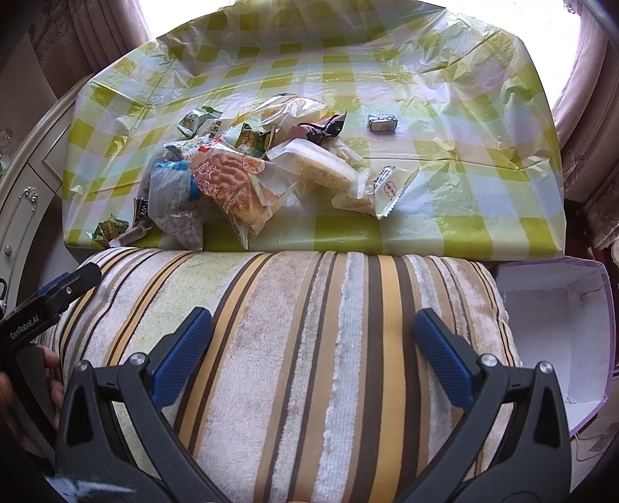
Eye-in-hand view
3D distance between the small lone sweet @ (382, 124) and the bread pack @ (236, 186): 19.1 centimetres
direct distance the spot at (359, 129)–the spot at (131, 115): 50.4 centimetres
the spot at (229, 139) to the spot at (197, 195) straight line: 9.6 centimetres
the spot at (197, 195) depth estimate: 19.3 centimetres
